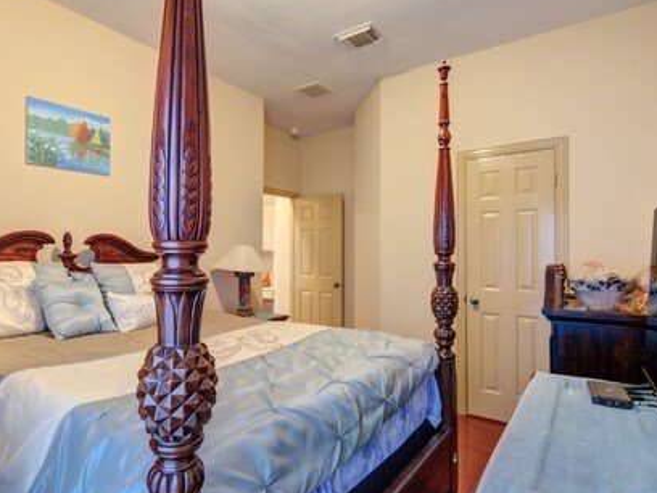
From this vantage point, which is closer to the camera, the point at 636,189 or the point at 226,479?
the point at 226,479

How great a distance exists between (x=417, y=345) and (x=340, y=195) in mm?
3559

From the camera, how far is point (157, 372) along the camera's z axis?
0.73 metres

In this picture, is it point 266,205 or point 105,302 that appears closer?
point 105,302

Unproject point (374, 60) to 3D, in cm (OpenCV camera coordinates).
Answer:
(39, -164, 369)

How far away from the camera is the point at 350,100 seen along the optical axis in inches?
181

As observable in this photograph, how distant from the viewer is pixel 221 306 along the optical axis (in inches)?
159

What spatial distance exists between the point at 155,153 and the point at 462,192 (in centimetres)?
327

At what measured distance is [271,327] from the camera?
245cm

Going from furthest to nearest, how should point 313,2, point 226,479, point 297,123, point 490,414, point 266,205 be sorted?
1. point 266,205
2. point 297,123
3. point 490,414
4. point 313,2
5. point 226,479

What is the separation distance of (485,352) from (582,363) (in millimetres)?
1181

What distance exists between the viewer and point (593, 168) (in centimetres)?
316

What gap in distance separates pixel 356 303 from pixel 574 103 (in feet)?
8.79

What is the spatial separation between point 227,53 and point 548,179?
2.81m

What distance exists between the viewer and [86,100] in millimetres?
2955

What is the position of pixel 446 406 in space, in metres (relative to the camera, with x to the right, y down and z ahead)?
(0.57, 0.79, 2.07)

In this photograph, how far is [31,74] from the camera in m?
2.66

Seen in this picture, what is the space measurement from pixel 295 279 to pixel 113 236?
295 cm

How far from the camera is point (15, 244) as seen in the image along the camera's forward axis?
2507 millimetres

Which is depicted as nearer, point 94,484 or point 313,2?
point 94,484

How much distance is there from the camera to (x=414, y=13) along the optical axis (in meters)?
3.00

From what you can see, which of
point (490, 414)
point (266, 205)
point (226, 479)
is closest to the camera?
point (226, 479)

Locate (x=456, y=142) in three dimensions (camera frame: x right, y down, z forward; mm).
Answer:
(1102, -907, 3690)
